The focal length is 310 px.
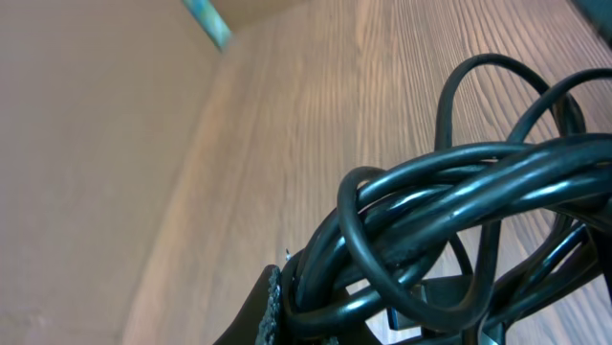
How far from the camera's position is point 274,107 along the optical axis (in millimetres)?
589

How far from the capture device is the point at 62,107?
1.492ft

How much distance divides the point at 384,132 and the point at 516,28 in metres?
0.236

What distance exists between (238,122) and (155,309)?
35.3 cm

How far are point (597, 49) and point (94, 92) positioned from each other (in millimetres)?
705

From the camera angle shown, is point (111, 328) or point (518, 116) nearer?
point (518, 116)

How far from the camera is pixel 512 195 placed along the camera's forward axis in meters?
0.068

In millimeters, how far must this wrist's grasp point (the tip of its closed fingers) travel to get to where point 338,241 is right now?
24

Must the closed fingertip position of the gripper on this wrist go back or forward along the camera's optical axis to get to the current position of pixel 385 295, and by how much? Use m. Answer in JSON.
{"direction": "back", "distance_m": 0.028}

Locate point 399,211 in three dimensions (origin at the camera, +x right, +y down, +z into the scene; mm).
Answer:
(23, 10, 78)

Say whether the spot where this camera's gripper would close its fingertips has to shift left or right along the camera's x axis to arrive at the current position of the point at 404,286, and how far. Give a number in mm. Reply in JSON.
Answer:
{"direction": "right", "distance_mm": 24}

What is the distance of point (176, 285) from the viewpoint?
1.544 ft

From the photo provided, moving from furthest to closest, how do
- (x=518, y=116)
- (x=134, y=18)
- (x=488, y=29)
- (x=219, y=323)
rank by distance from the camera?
(x=134, y=18) > (x=488, y=29) > (x=219, y=323) > (x=518, y=116)

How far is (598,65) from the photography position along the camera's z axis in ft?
1.171

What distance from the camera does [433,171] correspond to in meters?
0.079

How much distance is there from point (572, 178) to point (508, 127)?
35.2 cm

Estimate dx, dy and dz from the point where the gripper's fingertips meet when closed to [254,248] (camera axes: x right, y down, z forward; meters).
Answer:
(-0.073, 0.073, 0.346)

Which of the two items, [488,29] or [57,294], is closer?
[57,294]

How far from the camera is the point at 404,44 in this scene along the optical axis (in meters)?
0.521

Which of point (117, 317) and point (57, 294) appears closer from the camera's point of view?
point (57, 294)

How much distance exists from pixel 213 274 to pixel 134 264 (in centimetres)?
16.1

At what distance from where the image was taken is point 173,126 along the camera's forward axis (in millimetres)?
635

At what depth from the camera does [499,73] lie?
0.409 meters

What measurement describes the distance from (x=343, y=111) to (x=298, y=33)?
295 mm

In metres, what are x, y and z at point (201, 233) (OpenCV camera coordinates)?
(-0.172, 0.098, 0.503)

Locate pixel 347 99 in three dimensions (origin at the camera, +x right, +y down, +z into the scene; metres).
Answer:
(0.067, -0.122, 0.513)

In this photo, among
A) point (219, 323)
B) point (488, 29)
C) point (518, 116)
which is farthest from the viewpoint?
point (488, 29)
